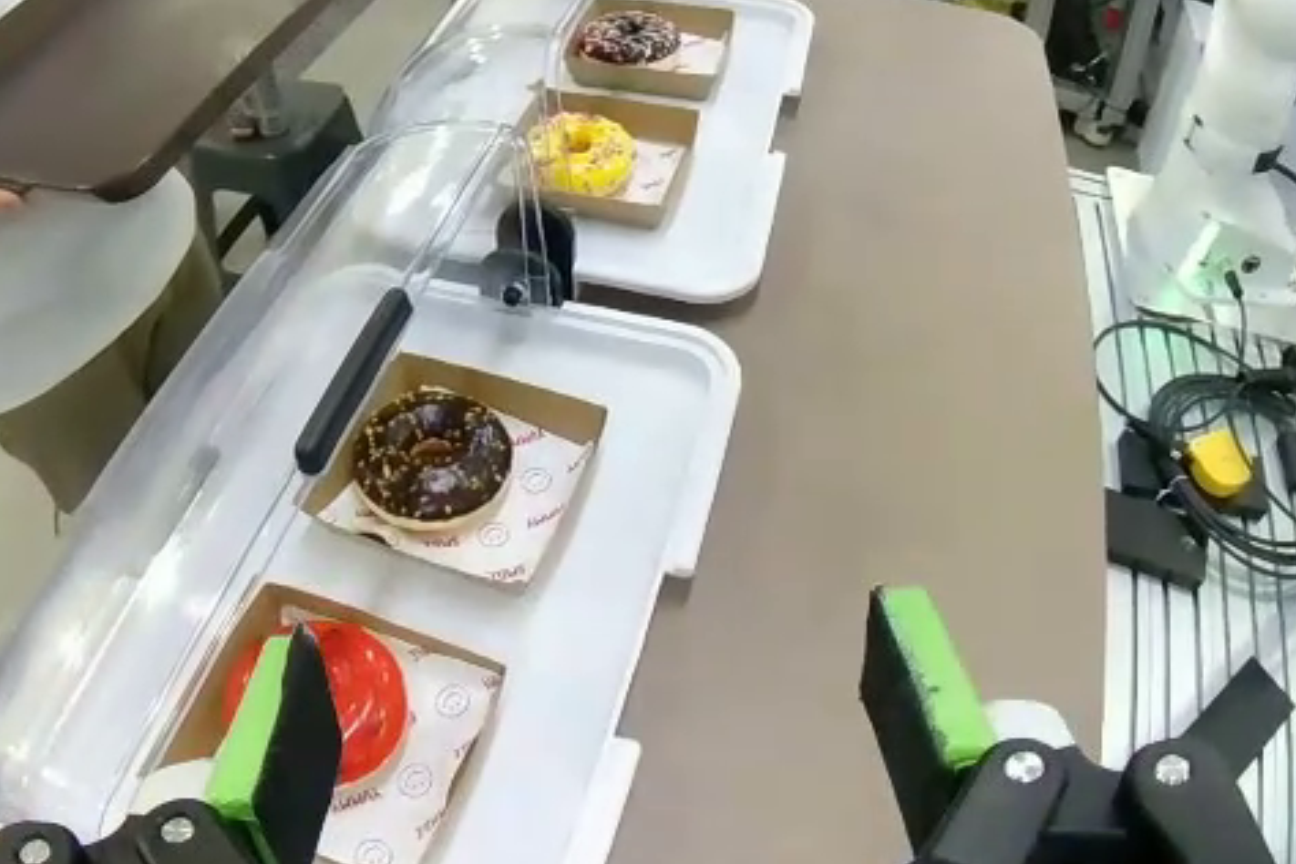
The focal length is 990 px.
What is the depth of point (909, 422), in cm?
60.1
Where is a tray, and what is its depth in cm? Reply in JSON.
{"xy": [94, 83], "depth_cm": 61.5}
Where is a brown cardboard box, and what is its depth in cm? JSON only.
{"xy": [556, 411], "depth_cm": 59.5}
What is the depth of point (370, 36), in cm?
272.9
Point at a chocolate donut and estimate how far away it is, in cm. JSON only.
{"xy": [436, 452], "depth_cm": 56.6}
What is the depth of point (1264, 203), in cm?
76.5
